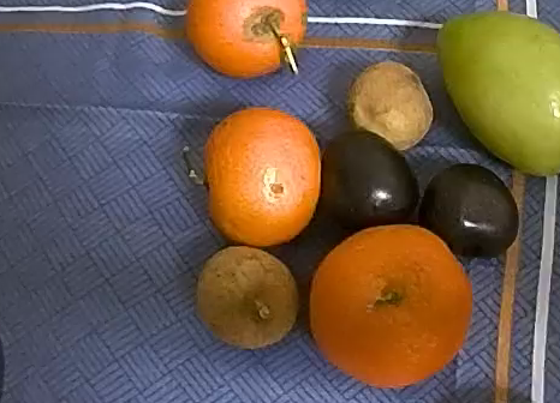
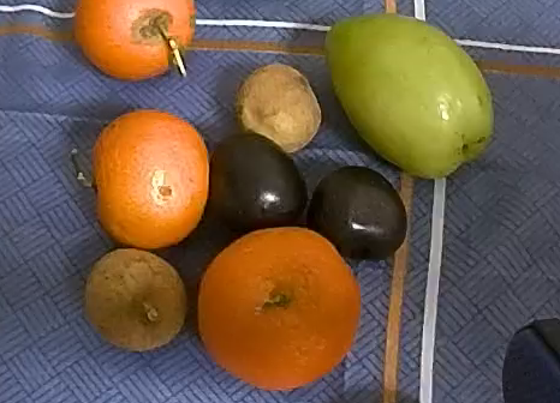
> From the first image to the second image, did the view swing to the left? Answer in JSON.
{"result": "no"}
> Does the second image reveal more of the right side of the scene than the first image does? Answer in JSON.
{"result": "yes"}
